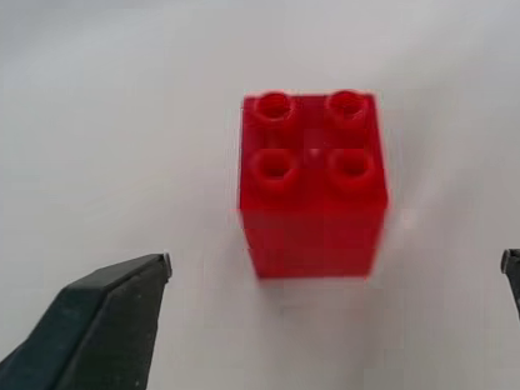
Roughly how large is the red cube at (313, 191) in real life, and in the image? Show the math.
Real size ~ 4.9 cm
Edge pixels: (311, 96), (315, 278)
Apparent size = sqrt((315 - 311)**2 + (278 - 96)**2) = 182 px
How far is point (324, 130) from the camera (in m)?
0.119
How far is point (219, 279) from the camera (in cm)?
14.0
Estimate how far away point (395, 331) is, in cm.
13.2
